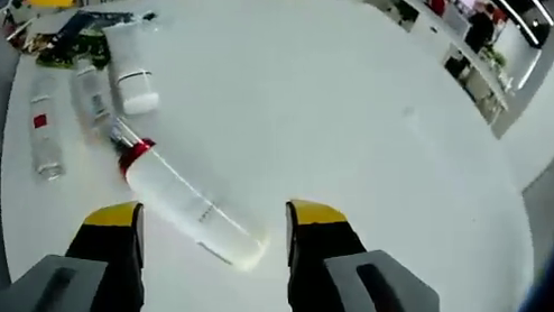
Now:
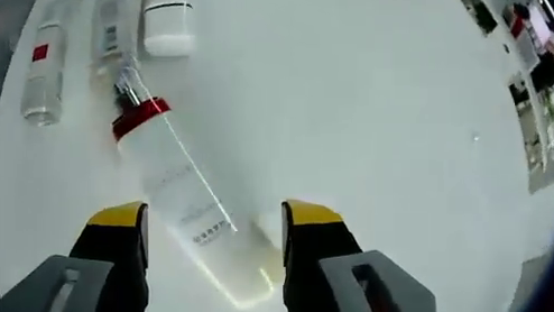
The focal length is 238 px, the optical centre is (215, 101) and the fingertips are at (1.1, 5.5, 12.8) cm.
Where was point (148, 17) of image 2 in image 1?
[121, 86]
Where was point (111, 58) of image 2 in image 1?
[101, 119]
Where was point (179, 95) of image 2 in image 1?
[159, 138]
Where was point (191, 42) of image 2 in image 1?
[156, 98]
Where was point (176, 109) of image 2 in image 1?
[160, 144]
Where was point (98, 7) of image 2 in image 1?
[77, 81]
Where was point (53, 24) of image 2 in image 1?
[43, 97]
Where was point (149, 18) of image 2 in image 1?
[122, 87]
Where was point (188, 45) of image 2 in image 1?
[155, 101]
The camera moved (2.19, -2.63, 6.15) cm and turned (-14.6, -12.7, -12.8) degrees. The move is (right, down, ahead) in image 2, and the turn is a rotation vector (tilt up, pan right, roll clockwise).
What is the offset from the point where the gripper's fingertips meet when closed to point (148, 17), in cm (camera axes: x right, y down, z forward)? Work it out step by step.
In image 1: (121, 86)
Lens distortion: small
Corrected for the turn = (121, 86) rotated by (14.6, 12.7, 12.8) degrees = (186, 11)
Disparity in x = 186 - 148 = 38 px
Pixels from centre = 186 - 215 = -29 px
Depth = (focal length * move right - pixels from centre * move ahead) / disparity = (238 * 2.19 - (-29) * 6.15) / 38 = (521.22 - (-178.35)) / 38 = 699.57 / 38 = 18.4 cm
Right of the camera ≈ -5.6 cm
Down from the camera ≈ -7.0 cm
Offset = (right, down, depth) - fingertips = (-5.6, -7.0, 18.4) - (1.1, 5.5, 12.8) = (-6.7, -12.5, 5.6) cm
Would the fingertips close on that exact spot? no
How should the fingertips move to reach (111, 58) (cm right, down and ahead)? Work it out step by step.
In image 1: (101, 119)
Lens distortion: small
Corrected for the turn = (101, 119) rotated by (14.6, 12.7, 12.8) degrees = (164, 40)
Disparity in x = 164 - 111 = 53 px
Pixels from centre = 164 - 215 = -51 px
Depth = (focal length * move right - pixels from centre * move ahead) / disparity = (238 * 2.19 - (-51) * 6.15) / 53 = (521.22 - (-313.65)) / 53 = 834.87 / 53 = 15.8 cm
Right of the camera ≈ -7.5 cm
Down from the camera ≈ -3.1 cm
Offset = (right, down, depth) - fingertips = (-7.5, -3.1, 15.8) - (1.1, 5.5, 12.8) = (-8.6, -8.6, 3.0) cm
Would the fingertips close on that exact spot? no
